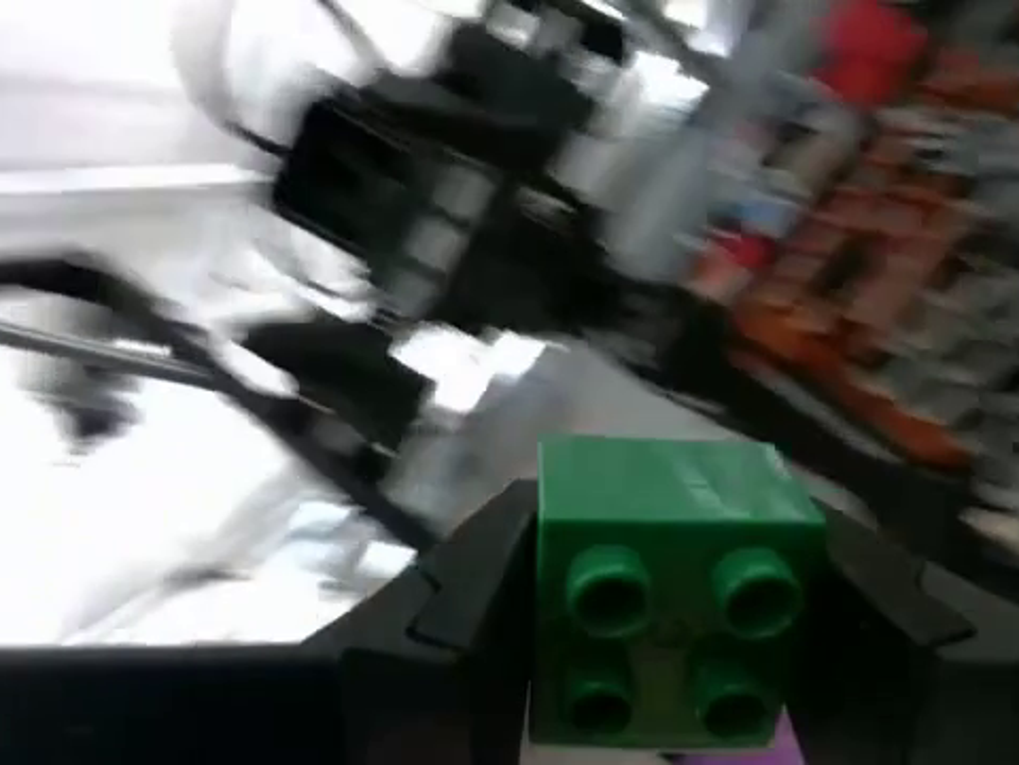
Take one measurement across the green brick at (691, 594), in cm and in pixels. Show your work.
Actual span ≈ 2.9 cm
Opposite edges: (537, 589), (800, 599)
Span in pixels = √((800 - 537)² + (599 - 589)²) = 263 px
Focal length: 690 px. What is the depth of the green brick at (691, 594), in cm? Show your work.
Depth = focal length × actual span / span in pixels = 690 × 2.9 / 263 = 7.6 cm
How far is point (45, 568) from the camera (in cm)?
275.1
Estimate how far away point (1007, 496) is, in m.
0.695
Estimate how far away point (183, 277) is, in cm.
250.2
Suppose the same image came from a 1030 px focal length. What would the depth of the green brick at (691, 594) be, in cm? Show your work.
Depth = focal length × actual span / span in pixels = 1030 × 2.9 / 263 = 11.4 cm
